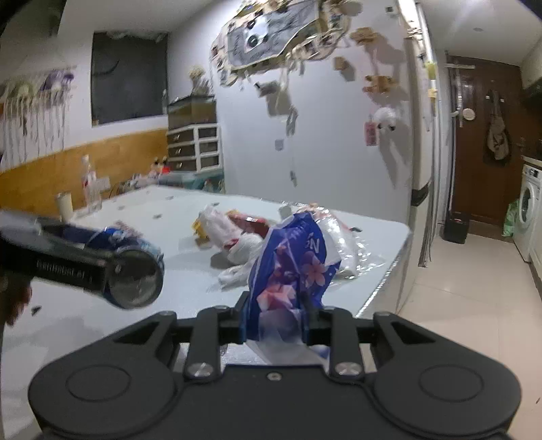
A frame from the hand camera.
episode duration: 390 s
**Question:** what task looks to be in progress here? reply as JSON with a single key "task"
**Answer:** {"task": "picking up crumpled items from a table"}

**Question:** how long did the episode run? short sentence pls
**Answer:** The episode ran for 390 s.

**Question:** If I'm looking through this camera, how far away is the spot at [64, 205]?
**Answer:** 728 mm.

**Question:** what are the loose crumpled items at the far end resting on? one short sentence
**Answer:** They are resting on the white table.

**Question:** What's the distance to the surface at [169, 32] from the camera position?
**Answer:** 1487 mm.

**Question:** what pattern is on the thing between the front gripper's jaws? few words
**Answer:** pink flowers on dark blue

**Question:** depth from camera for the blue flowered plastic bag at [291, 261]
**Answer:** 126 mm.

